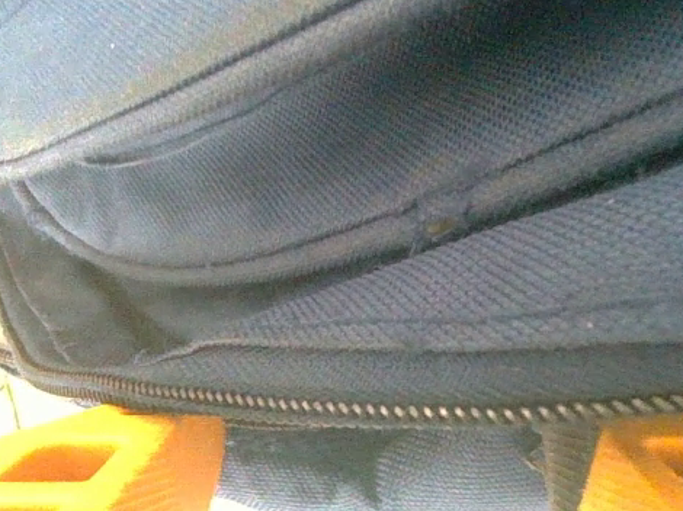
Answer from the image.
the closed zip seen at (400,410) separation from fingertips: 2.6 cm
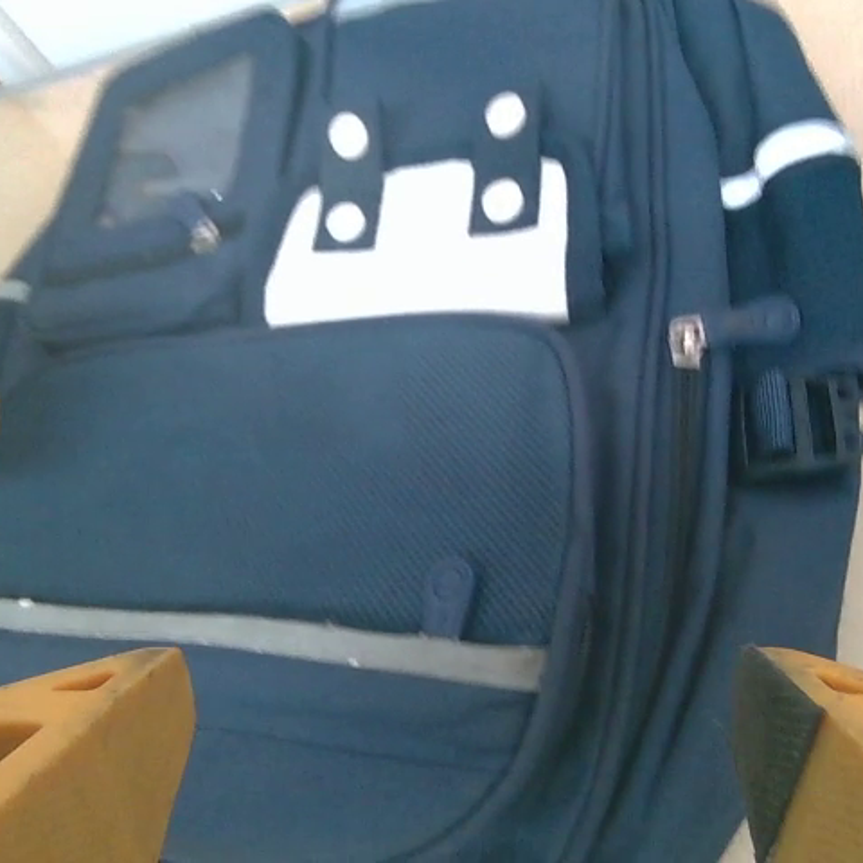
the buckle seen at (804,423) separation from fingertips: 15.2 cm
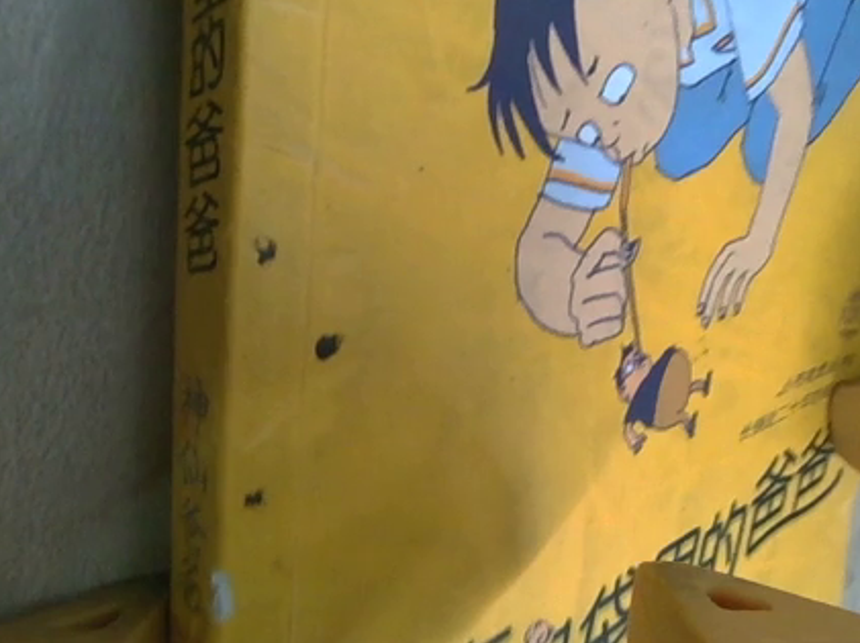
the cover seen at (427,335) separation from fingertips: 3.3 cm
